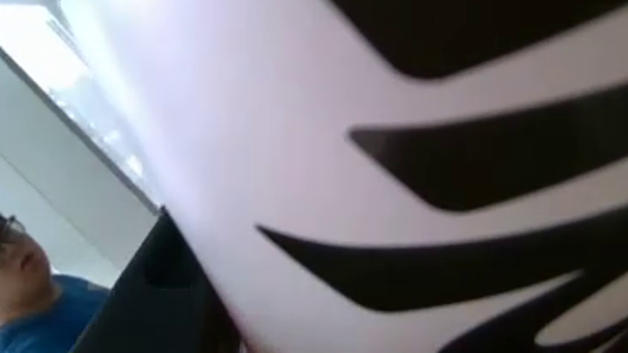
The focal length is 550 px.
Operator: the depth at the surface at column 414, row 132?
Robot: I'd say 4.4 cm.
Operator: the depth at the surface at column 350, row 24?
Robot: I'd say 4.1 cm.
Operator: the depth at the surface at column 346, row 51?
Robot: I'd say 4.1 cm.
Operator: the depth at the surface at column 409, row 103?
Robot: I'd say 4.3 cm.
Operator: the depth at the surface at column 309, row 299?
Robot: I'd say 6.2 cm.
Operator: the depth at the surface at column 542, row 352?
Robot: I'd say 6.7 cm.
